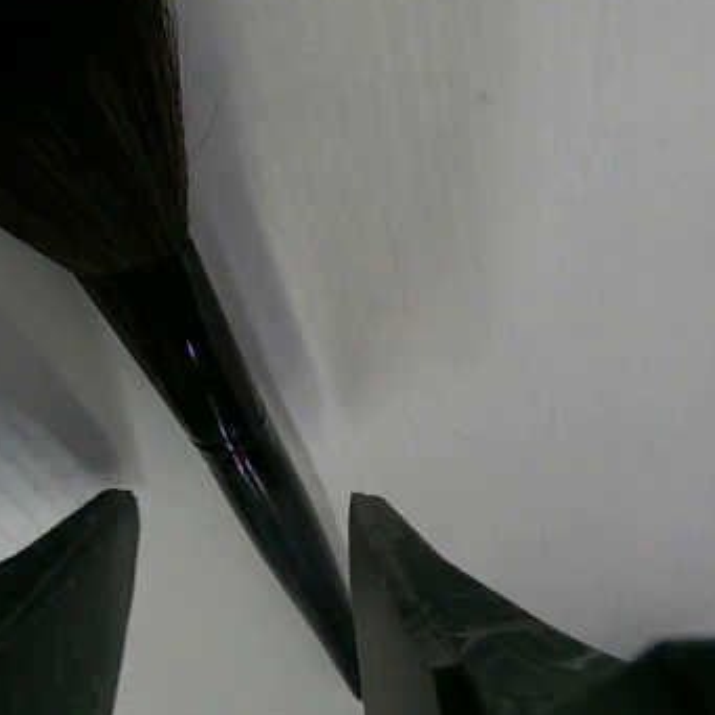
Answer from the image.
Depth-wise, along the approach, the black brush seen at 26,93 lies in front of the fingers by 1.1 cm.
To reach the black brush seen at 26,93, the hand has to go left.
